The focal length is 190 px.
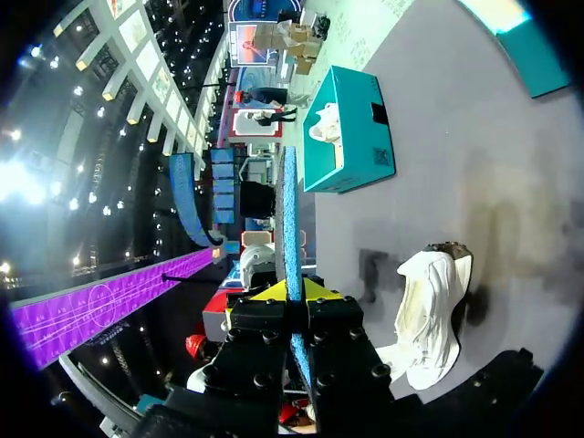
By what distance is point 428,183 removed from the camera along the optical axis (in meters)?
0.308

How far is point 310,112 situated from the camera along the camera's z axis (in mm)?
654

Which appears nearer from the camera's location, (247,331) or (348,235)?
(247,331)

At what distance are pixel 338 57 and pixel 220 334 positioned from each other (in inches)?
267.28

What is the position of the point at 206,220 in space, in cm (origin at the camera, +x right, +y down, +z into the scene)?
(-370.8, 43.8, 741.9)

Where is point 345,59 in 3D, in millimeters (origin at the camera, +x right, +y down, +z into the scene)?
(700, -2135, 2078)

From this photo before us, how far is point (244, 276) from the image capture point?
33.7cm

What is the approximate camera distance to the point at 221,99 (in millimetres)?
7018

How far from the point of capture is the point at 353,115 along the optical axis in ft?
1.291

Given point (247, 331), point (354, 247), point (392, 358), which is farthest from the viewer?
point (354, 247)

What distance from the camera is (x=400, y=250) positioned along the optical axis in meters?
0.393

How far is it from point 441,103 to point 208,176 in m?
8.120

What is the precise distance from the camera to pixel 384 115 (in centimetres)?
41.2

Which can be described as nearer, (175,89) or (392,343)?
(392,343)

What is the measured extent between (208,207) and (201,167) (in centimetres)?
170.6

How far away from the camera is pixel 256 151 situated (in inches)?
299.85

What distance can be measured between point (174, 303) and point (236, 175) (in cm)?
577.6

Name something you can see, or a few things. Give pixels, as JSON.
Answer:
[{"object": "insole", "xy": [290, 210]}]
